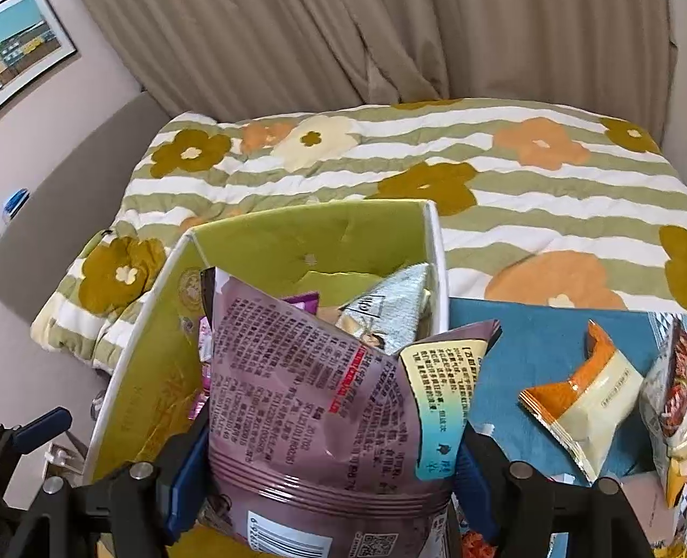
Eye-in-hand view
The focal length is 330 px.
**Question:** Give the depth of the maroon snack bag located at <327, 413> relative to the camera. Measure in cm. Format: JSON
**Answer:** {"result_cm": 8}

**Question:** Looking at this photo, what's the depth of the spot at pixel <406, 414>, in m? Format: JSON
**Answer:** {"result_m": 0.08}

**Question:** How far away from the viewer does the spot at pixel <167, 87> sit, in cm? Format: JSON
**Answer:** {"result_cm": 114}

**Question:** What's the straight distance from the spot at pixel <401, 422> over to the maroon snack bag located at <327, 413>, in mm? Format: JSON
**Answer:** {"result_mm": 20}

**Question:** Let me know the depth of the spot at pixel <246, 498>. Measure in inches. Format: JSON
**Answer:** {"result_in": 3}

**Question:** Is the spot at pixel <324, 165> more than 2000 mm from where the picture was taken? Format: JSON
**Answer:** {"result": false}

